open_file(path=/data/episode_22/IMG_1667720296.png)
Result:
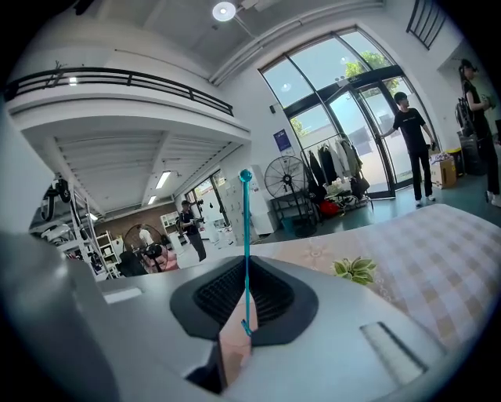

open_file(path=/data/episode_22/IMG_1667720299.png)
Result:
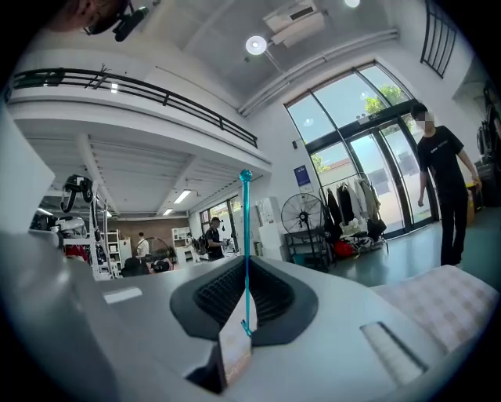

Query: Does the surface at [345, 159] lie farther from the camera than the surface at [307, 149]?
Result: No
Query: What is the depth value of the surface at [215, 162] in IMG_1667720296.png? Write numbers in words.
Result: Three hundred seventy centimetres
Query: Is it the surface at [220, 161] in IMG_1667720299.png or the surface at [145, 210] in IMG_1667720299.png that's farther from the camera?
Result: The surface at [145, 210] in IMG_1667720299.png
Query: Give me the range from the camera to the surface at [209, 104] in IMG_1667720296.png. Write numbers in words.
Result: Two hundred thirty-four centimetres
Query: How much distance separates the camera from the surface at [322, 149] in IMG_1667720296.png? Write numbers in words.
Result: One hundred ninety-eight centimetres
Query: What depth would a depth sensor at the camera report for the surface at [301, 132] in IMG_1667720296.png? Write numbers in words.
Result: Two hundred forty-nine centimetres
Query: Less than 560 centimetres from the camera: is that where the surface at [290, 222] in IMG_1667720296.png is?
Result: Yes
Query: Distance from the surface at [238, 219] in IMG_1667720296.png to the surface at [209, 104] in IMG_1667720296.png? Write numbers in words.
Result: Three hundred seven centimetres
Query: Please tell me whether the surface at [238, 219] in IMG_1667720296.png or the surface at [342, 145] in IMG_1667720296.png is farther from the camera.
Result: The surface at [238, 219] in IMG_1667720296.png
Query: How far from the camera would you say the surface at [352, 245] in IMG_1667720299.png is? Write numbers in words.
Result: One hundred eighty-two centimetres
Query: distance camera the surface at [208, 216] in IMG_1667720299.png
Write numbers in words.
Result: Five hundred thirty centimetres
